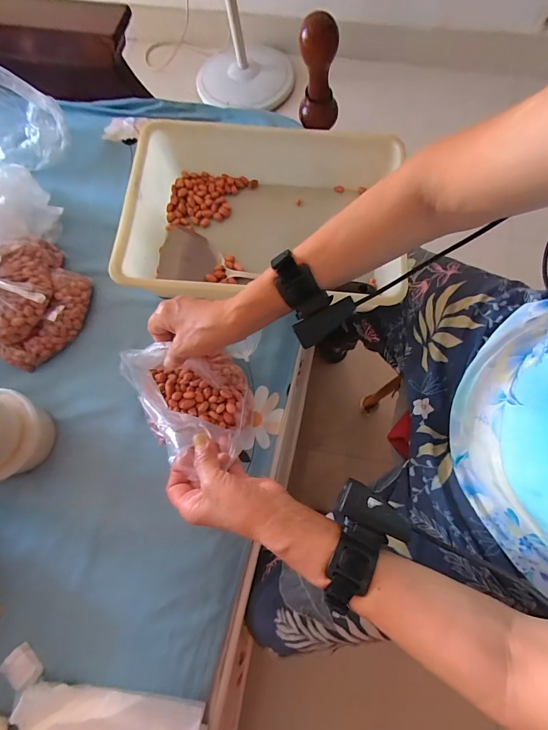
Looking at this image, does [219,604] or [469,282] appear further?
[469,282]

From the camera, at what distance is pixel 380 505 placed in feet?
0.996

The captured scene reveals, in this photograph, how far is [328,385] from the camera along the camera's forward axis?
39.20 inches

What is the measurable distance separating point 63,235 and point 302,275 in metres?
0.473

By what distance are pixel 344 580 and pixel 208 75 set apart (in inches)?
68.48

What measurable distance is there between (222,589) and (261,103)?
69.25 inches

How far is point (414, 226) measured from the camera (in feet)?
0.969

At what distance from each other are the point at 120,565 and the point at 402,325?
0.499m

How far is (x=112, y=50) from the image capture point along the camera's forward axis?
588 millimetres

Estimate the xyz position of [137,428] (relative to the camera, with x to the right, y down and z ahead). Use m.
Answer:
(-0.182, 0.088, 0.486)

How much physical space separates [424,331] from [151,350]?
0.367m

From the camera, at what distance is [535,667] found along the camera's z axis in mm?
205

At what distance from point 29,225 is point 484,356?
0.692 metres

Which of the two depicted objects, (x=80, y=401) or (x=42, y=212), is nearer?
(x=80, y=401)

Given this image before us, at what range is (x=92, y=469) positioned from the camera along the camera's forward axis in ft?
1.594

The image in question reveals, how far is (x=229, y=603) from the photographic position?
0.409m

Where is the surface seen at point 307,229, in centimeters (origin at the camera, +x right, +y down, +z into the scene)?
(5.9, -21.7, 56.8)

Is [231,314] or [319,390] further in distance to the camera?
[319,390]

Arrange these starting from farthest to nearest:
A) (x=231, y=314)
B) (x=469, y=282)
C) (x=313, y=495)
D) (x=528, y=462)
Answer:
(x=313, y=495) > (x=469, y=282) > (x=231, y=314) > (x=528, y=462)

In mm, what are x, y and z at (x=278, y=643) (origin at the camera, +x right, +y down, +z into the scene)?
(8, 337, 404)

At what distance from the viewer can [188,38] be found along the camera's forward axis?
1.471 m

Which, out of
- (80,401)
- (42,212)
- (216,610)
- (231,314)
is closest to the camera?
(231,314)

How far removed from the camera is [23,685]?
1.308 ft
